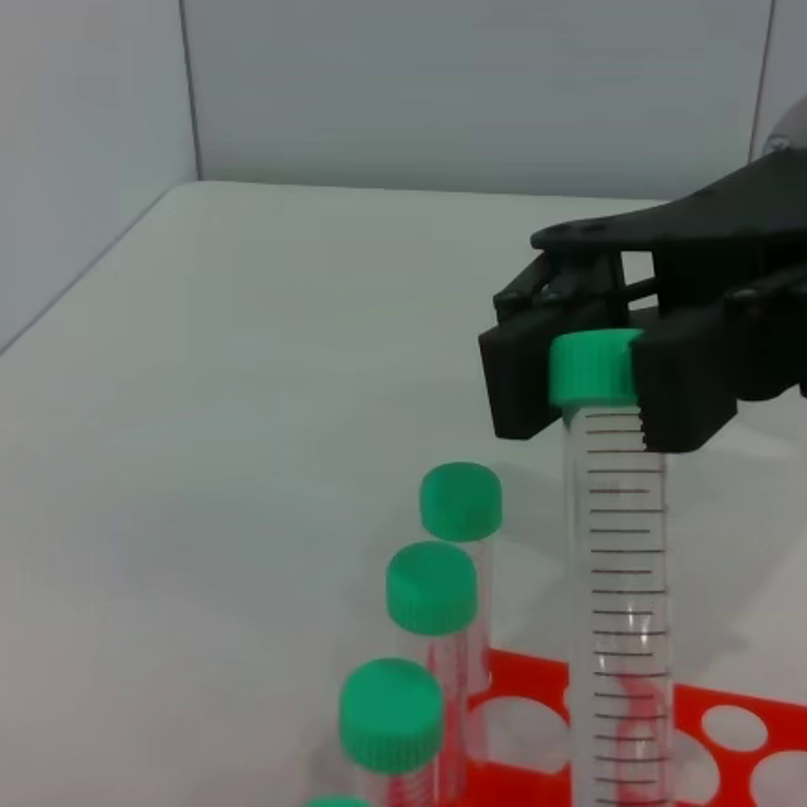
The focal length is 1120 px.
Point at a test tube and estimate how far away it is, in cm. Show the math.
Position in the image: (388, 704)
Edges: (340, 733), (442, 733)
Size in pixels = 442 - 340 = 102 px
Real size ≈ 2.0 cm
Distance from the camera = focal length × real size / size in pixels = 1120 × 2.0 / 102 = 22.0 cm
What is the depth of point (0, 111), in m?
0.564
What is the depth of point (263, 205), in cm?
77.1
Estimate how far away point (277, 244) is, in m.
0.713
